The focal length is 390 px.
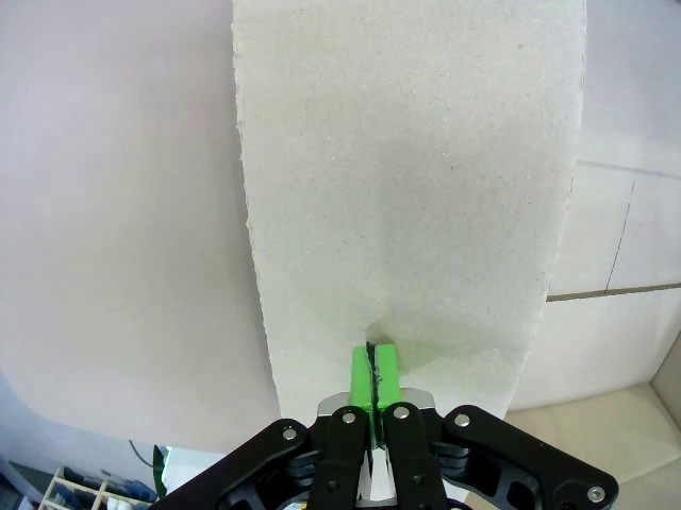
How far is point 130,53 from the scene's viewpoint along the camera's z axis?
6.91 inches

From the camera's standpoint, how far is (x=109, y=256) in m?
0.237

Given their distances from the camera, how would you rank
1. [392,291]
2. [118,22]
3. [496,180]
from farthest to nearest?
1. [118,22]
2. [392,291]
3. [496,180]

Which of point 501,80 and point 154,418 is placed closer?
point 501,80

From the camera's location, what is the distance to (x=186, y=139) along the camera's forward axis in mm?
200

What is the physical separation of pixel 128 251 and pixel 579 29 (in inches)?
10.56

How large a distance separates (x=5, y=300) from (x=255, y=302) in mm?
256

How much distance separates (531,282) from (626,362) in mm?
266

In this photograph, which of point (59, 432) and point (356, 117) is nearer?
point (356, 117)

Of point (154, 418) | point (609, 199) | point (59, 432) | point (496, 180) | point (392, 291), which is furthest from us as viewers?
point (59, 432)

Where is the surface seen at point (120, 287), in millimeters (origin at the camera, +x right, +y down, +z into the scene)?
(-157, 21, 248)

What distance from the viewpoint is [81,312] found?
0.859ft

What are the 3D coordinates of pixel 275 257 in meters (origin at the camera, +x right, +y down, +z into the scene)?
(-0.021, 0.000, 0.128)

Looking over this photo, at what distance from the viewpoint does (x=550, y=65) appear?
8.6 cm

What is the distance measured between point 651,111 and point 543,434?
26.4cm

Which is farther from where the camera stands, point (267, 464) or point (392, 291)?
point (392, 291)

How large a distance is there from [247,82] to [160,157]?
132 mm

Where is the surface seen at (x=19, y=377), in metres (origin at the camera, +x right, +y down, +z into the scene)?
(-0.359, 0.135, 0.313)

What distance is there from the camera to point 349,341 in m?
0.143

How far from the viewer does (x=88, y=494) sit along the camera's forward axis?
6.595 ft

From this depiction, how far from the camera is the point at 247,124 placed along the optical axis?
0.106 metres

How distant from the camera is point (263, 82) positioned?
0.325ft

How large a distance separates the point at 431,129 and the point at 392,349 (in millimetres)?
77
